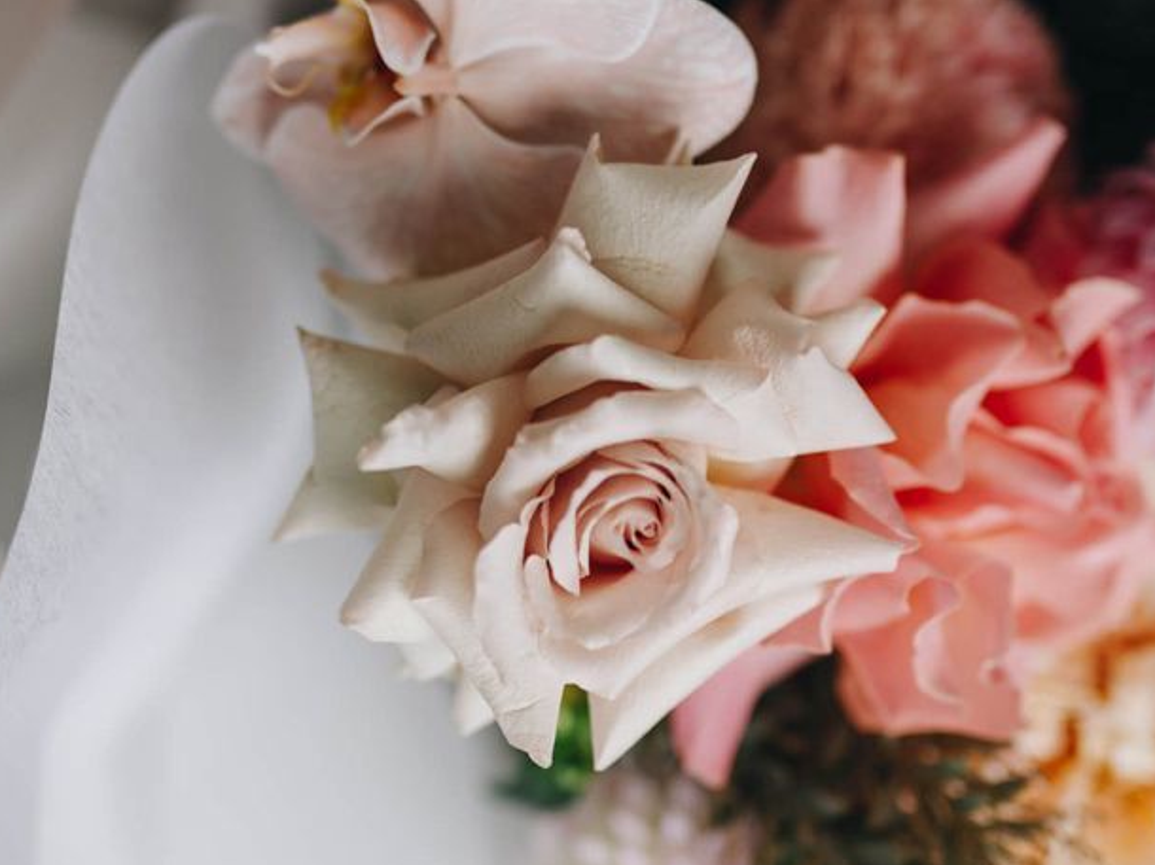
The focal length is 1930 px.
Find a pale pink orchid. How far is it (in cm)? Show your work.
Position in the image: (466, 35)
Endpoints: (273, 35), (750, 84)
Apparent size = √((750 - 273)² + (84 - 35)²) = 480 px
Actual size ≈ 8.1 cm
Depth = focal length × actual size / apparent size = 1930 × 8.1 / 480 = 32.6 cm
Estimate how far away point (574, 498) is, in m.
0.28
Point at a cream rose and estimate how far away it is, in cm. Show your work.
Position in the image: (593, 455)
Endpoints: (389, 642), (815, 256)
Apparent size = √((815 - 389)² + (642 - 256)²) = 575 px
Actual size ≈ 8.8 cm
Depth = focal length × actual size / apparent size = 1930 × 8.8 / 575 = 29.5 cm
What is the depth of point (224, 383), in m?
0.35
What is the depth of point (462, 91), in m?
0.33
